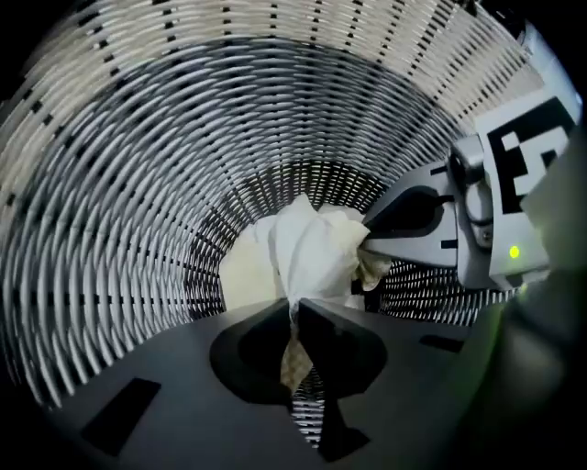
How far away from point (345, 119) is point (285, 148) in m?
0.082

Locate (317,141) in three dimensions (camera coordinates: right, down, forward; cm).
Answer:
(3.4, -11.8, 16.1)

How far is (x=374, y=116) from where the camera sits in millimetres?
120

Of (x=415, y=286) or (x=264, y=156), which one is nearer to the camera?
(x=264, y=156)

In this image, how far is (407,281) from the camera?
212 mm

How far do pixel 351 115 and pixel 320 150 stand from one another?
0.200 feet

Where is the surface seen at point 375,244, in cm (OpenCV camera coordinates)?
(7.9, 1.2, 11.8)

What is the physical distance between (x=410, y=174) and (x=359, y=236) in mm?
80

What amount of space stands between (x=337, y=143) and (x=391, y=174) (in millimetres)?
93

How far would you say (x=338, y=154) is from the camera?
0.586ft

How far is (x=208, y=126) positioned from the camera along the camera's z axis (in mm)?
86

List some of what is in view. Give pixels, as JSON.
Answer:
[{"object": "crumpled cream cloth", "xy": [307, 247]}]

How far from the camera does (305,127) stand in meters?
0.141

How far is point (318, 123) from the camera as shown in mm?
138

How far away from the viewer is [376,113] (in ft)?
0.385

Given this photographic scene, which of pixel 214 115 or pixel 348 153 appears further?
pixel 348 153

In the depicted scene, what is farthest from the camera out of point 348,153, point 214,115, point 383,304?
point 383,304

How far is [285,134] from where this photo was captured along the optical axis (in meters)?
0.143
